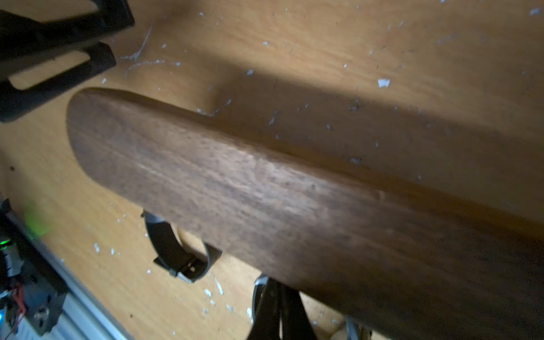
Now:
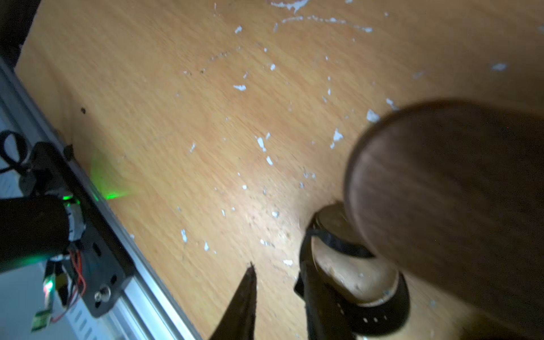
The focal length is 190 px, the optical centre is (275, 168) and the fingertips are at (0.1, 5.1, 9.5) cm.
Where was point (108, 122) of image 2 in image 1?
[31, 173]
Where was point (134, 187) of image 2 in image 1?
[57, 220]
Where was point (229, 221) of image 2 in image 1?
[123, 227]
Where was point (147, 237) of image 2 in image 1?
[73, 257]
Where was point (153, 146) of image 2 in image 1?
[65, 183]
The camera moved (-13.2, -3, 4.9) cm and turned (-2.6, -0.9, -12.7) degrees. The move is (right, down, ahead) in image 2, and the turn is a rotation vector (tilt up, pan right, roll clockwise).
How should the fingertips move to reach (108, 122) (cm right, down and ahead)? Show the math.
Same point in image 1: (31, 173)
Lens distortion: small
With the camera's turn undone = (31, 173) rotated by (2.6, 0.9, 12.7) degrees = (43, 112)
Shift in x = 43 - 108 = -65 px
Pixels from centre = 43 - 275 = -232 px
Depth = (focal length × move right - pixels from centre × move ahead) / shift = (190 × (-13.2) - (-232) × 4.9) / (-65) = (-2508 - (-1136.8)) / (-65) = -1371.2 / (-65) = 21.1 cm
Right of the camera ≈ -18.6 cm
Down from the camera ≈ -4.8 cm
Offset = (right, down, depth) - fingertips = (-18.6, -4.8, 21.1) - (0.1, 5.1, 9.5) = (-18.7, -9.9, 11.6) cm
Would the fingertips close on that exact spot? no
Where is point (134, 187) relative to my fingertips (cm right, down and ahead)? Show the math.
Same point in image 1: (57, 220)
Lens distortion: small
With the camera's turn undone = (57, 220) rotated by (2.6, 0.9, 12.7) degrees = (60, 163)
Shift in x = 60 - 134 = -74 px
Pixels from centre = 60 - 275 = -215 px
Depth = (focal length × move right - pixels from centre × move ahead) / shift = (190 × (-13.2) - (-215) × 4.9) / (-74) = (-2508 - (-1053.5)) / (-74) = -1454.5 / (-74) = 19.7 cm
Right of the camera = (x - centre x) × depth / focal length = (134 - 275) × 19.7 / 190 = -14.6 cm
Down from the camera = (y - centre y) × depth / focal length = (187 - 168) × 19.7 / 190 = 2.0 cm
Offset = (right, down, depth) - fingertips = (-14.6, 2.0, 19.7) - (0.1, 5.1, 9.5) = (-14.7, -3.1, 10.2) cm
Would the fingertips close on that exact spot? no
